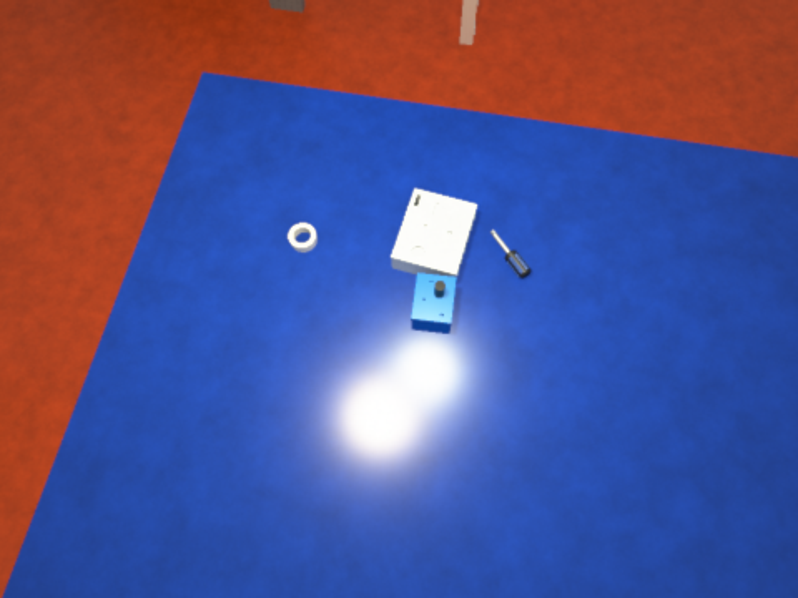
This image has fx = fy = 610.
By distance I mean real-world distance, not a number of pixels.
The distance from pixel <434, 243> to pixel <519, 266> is 15.1 cm.
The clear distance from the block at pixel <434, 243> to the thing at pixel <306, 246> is 14.4 cm.
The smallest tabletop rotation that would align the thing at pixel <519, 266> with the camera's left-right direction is 58°.
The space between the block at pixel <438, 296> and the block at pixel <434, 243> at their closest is 0.9 cm.
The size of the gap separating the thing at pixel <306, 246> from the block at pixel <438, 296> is 19.8 cm.
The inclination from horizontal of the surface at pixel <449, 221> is 0°.
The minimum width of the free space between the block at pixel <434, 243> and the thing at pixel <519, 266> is 3.4 cm.
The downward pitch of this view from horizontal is 69°.
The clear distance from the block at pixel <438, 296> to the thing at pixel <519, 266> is 10.2 cm.
